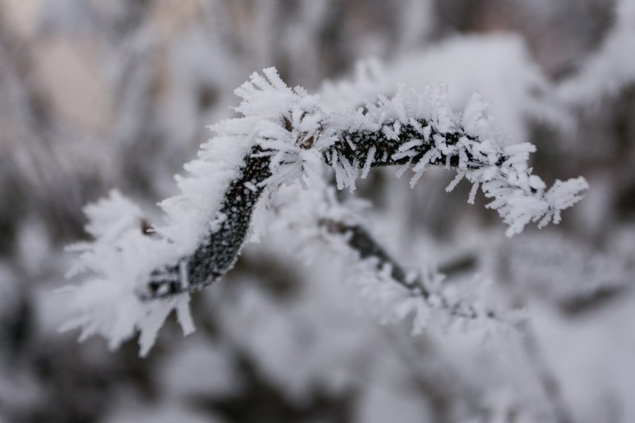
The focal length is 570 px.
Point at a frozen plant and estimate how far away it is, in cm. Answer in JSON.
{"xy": [291, 159], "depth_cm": 9.5}
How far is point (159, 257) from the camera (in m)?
0.098
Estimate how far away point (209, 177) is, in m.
0.097
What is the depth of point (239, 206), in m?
0.100
